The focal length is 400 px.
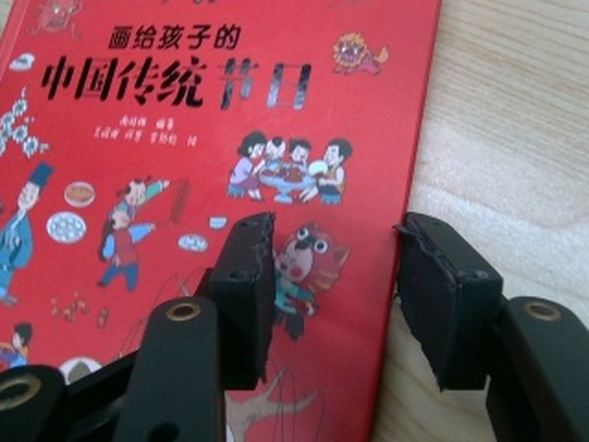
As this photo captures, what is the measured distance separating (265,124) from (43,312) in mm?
89

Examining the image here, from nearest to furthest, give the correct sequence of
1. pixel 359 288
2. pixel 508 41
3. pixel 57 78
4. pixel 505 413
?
pixel 505 413 < pixel 359 288 < pixel 508 41 < pixel 57 78

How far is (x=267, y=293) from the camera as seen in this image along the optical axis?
8.3 centimetres

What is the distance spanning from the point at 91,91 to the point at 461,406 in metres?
0.155

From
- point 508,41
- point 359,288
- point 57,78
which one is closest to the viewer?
point 359,288

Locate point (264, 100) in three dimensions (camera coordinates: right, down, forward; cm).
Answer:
(-0.9, -3.5, 11.6)

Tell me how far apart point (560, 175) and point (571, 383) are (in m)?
0.073

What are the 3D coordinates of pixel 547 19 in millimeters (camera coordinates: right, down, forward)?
(74, -59, 114)

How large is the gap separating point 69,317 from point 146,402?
0.280 feet

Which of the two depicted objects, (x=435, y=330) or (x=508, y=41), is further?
(x=508, y=41)

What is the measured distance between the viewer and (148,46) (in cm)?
14.1

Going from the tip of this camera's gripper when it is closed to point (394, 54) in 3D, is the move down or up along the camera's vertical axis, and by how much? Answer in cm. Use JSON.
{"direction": "up", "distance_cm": 5.0}

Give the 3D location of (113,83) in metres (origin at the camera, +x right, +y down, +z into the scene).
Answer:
(-0.064, -0.048, 0.142)

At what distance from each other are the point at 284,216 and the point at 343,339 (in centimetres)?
3.4

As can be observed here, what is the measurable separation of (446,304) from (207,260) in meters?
0.063

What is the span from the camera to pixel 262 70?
0.119 meters

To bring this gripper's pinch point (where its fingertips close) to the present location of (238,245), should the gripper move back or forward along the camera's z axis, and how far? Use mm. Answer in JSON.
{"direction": "back", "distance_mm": 31}

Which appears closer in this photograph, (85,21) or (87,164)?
(87,164)

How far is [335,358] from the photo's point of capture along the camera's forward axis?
93 mm

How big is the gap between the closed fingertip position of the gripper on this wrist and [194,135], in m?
0.054

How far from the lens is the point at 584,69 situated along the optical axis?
108 mm

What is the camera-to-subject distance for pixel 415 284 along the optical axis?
3.34 inches

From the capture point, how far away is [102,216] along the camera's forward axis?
12.6 cm

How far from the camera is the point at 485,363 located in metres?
0.070

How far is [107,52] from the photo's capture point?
0.484 feet

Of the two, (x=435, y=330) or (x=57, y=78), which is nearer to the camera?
(x=435, y=330)

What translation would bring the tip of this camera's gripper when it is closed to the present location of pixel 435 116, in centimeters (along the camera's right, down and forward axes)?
(2.9, -3.7, 0.3)
